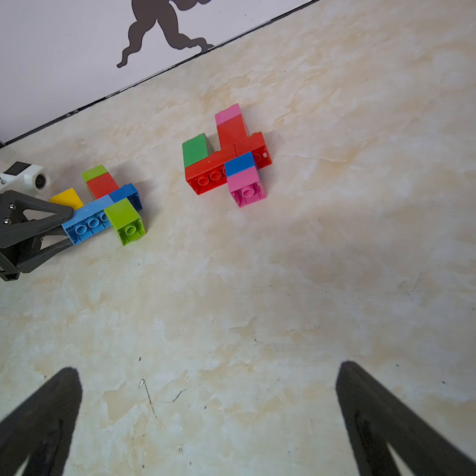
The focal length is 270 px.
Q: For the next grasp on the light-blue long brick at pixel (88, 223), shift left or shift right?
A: left
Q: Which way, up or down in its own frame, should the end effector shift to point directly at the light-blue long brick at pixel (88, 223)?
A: down
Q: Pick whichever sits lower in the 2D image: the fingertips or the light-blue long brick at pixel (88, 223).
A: the fingertips
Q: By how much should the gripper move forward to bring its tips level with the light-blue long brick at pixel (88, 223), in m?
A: 0.237 metres
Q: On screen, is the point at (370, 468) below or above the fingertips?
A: below
